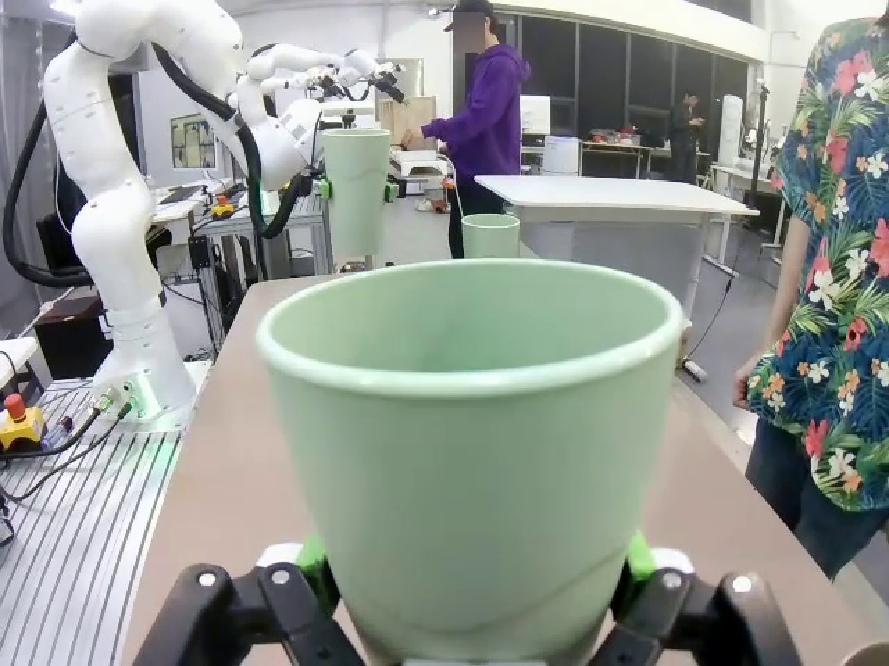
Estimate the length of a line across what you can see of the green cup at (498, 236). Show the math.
Physical size ≈ 8.4 cm
Endpoints: (463, 236), (518, 236)
Size in the image = 518 − 463 = 55 px
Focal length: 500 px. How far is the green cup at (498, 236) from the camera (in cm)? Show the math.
Depth = focal length × physical size ÷ size in the image = 500 × 8.4 ÷ 55 = 76.4 cm
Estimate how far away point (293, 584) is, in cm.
8.9
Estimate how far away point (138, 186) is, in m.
0.657
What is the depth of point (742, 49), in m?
4.843
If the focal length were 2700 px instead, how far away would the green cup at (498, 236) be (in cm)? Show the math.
Depth = focal length × physical size ÷ size in the image = 2700 × 8.4 ÷ 55 = 412.4 cm
